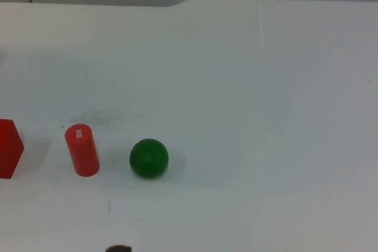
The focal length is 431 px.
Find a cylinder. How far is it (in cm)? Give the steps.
Position in the image: (82, 150)
Edge pixels: (69, 153), (96, 147)
Size in pixels = √((96 - 69)² + (153 - 147)²) = 28 px
Physical size ≈ 2.9 cm
Distance from the camera = focal length × physical size / size in pixels = 431 × 2.9 / 28 = 44.6 cm
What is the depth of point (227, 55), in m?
0.626
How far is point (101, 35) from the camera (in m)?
0.669
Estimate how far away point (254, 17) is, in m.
0.686
